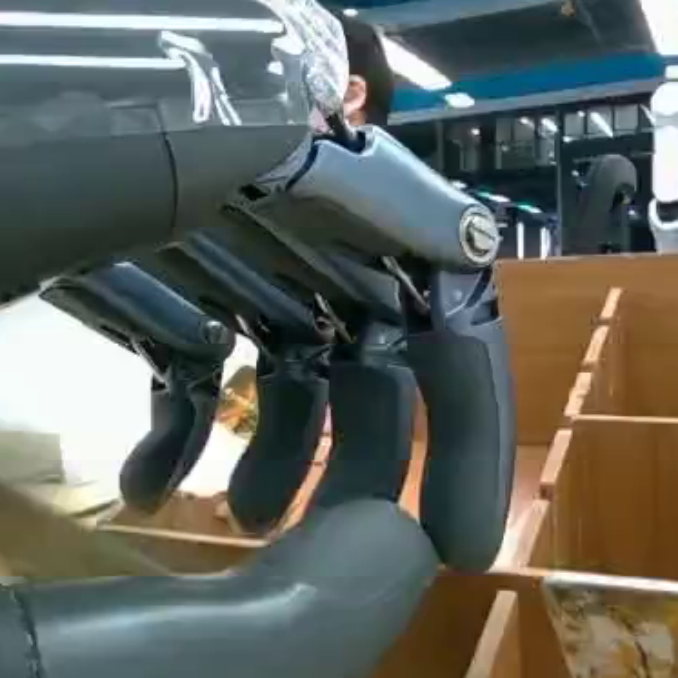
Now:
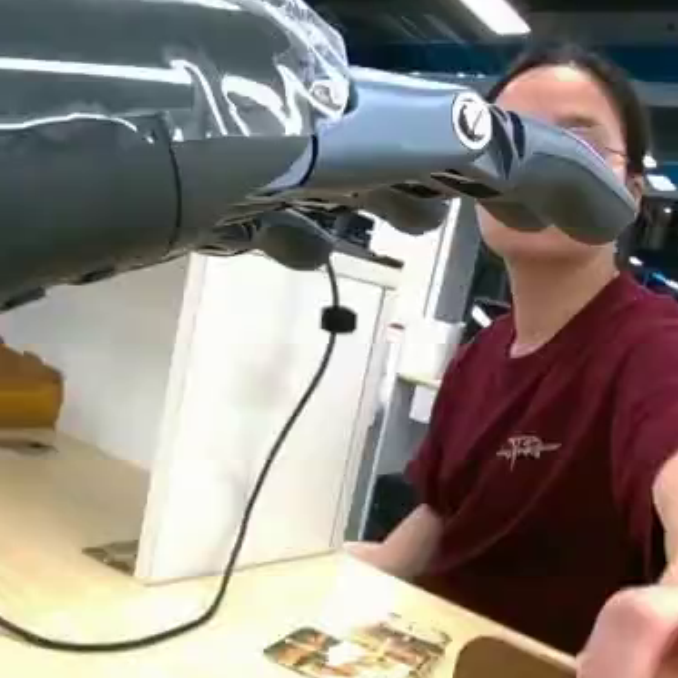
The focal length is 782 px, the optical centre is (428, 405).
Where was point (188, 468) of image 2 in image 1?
[88, 371]
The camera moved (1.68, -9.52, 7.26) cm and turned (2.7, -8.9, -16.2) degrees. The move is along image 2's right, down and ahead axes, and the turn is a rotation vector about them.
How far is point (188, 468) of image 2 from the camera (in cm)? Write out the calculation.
In image 1: (88, 371)
Lens distortion: small
Without the rotation = (88, 371) rotated by (-2.7, 8.9, 16.2) degrees = (240, 336)
Parallax in y = 336 − 468 = -132 px
Pixels from centre = 336 − 405 = -69 px
Depth = (focal length × move down − pixels from centre × move ahead) / parallax = (782 × (-9.52) − (-69) × 7.26) / (-132) = (-7444.64 − (-500.94)) / (-132) = -6943.7 / (-132) = 52.6 cm
